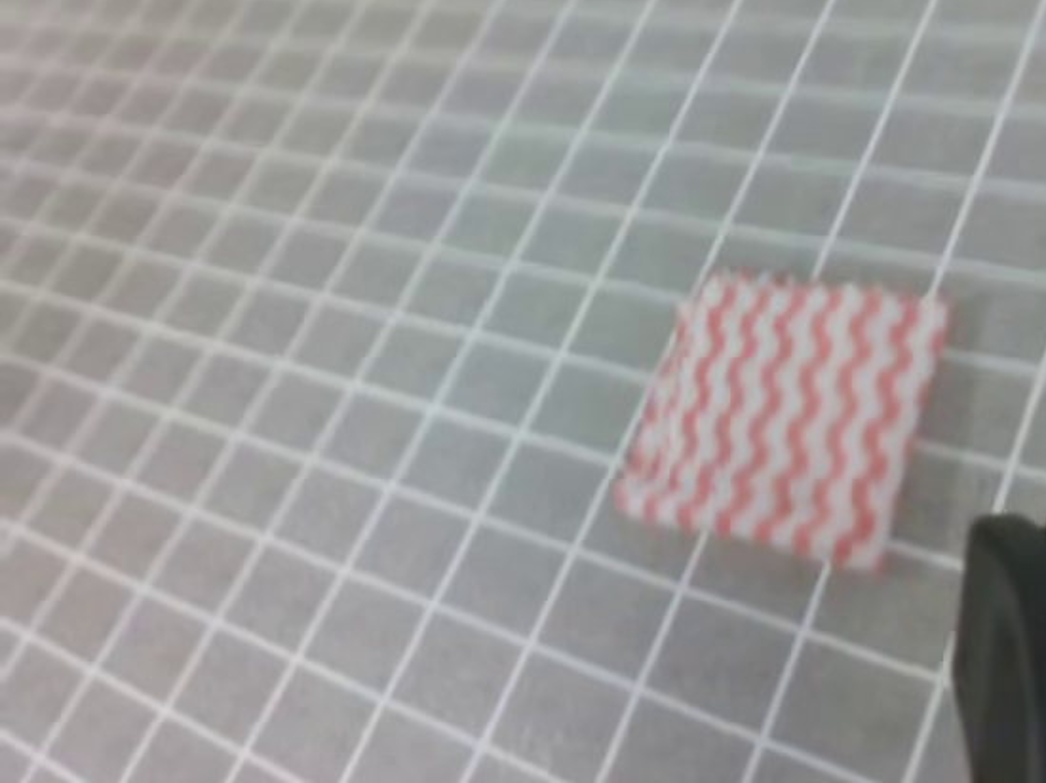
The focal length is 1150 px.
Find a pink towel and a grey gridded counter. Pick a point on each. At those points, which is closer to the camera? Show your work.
Pink towel: at (792, 419), depth ≈ 43.7 cm
Grey gridded counter: at (343, 211), depth ≈ 60.5 cm
Depths: 43.7 < 60.5
Answer: pink towel
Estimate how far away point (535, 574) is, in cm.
44.7
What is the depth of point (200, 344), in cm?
58.9
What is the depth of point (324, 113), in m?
0.655
